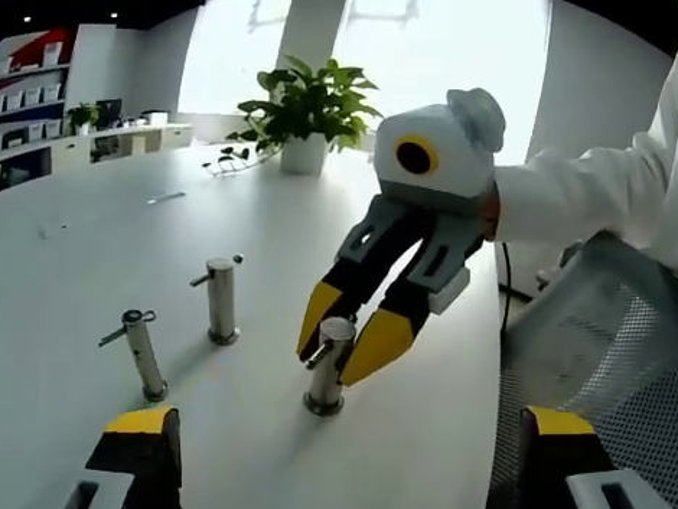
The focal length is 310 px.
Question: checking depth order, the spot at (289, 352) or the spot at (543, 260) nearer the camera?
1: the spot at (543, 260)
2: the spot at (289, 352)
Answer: 2

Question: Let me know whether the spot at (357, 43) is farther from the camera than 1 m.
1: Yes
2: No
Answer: 1

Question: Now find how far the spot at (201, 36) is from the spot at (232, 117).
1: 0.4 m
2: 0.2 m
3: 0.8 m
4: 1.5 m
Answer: 4

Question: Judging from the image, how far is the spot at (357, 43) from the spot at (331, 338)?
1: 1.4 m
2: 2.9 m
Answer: 2

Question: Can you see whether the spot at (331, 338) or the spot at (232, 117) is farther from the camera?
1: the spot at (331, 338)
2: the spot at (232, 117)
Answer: 2

